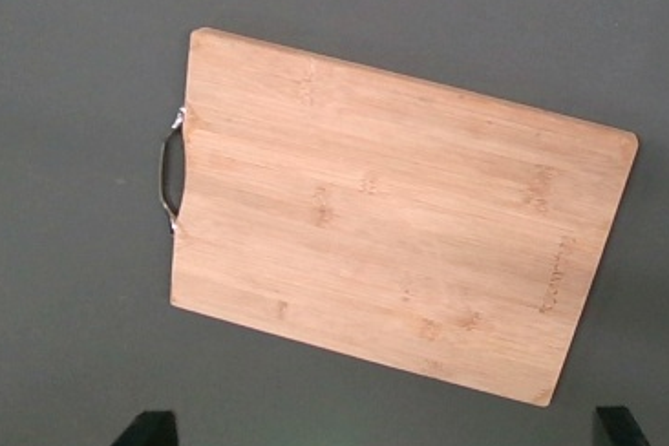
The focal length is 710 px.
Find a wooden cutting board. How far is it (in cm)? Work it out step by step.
Position in the image: (381, 216)
Edge pixels: (186, 165), (595, 272)
Apparent size = √((595 - 186)² + (272 - 165)²) = 423 px
Actual size ≈ 32.7 cm
Distance = focal length · actual size / apparent size = 710 · 32.7 / 423 = 54.9 cm
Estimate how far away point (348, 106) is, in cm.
51.9
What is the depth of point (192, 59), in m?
0.523
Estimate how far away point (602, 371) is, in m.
0.578
